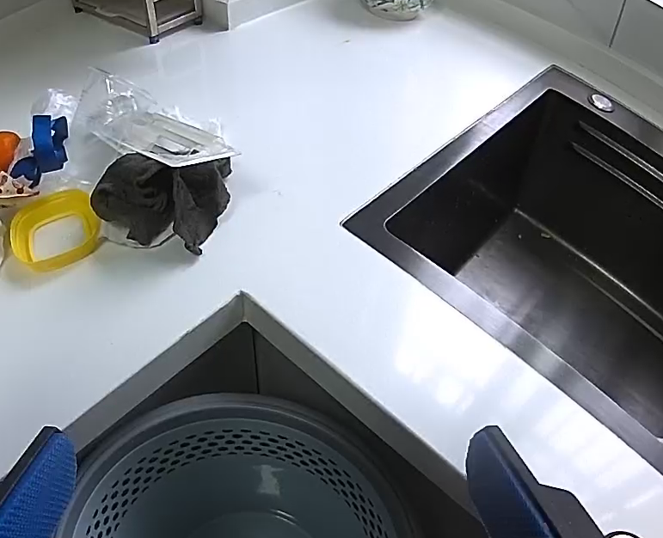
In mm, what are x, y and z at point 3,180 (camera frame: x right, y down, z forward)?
(-254, -74, 353)

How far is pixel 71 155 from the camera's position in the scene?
1.360ft

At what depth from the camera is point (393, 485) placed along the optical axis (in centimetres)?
34.3

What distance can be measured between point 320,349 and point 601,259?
0.504 metres

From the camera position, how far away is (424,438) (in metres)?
0.299

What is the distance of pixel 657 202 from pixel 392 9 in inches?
16.27

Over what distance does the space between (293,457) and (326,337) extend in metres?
0.139

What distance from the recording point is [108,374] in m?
0.308

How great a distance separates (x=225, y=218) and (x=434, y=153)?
20.3 centimetres

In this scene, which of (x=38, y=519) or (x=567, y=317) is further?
(x=567, y=317)

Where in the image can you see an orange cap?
[0, 145]

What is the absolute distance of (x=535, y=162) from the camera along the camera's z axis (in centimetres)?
64.8

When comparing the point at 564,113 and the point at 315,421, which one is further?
the point at 564,113

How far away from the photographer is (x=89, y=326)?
1.079 feet

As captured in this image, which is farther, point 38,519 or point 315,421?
point 315,421

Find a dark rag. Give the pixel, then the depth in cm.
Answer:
(160, 201), 36.0 cm

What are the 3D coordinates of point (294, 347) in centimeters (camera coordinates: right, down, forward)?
(-2.4, 5.2, 34.7)

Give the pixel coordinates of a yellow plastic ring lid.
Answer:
(53, 238)

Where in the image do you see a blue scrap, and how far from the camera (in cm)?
(50, 142), 33.5 cm

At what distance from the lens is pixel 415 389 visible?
320 mm

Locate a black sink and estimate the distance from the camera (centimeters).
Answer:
(655, 268), 60.1 centimeters

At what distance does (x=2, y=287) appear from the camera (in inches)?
13.46
